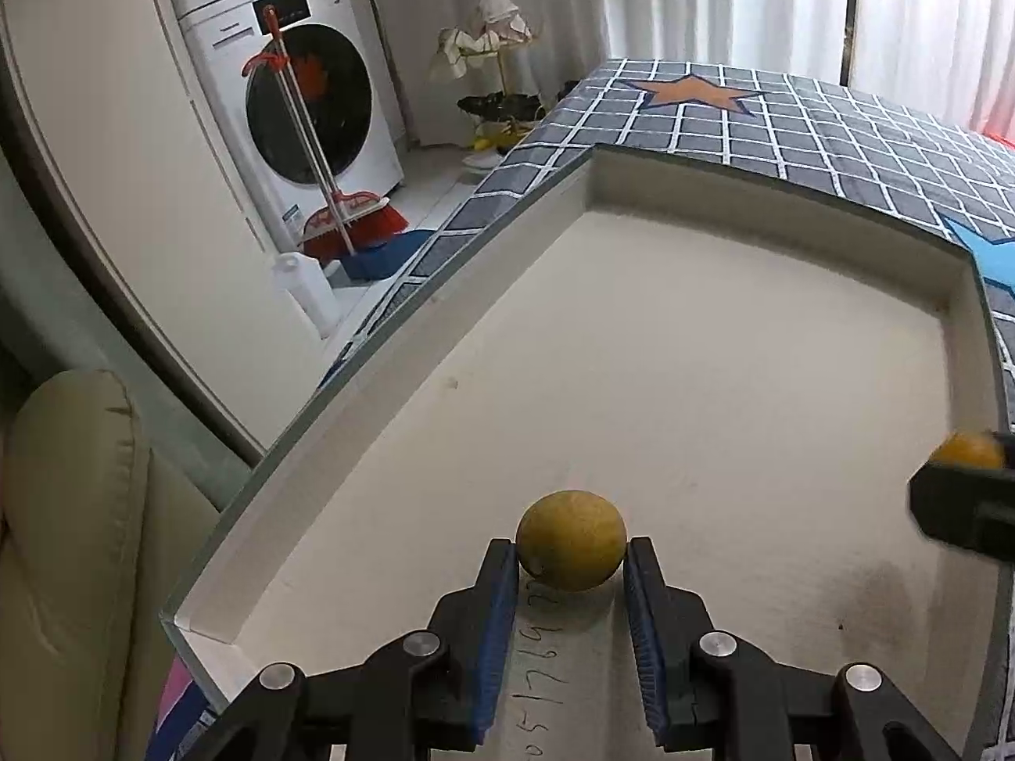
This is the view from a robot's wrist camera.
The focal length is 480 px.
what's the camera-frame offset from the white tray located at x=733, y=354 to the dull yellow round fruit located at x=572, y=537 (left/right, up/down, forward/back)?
Left: 62 mm / down: 53 mm / back: 68 mm
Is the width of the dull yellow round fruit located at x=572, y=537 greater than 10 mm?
Yes
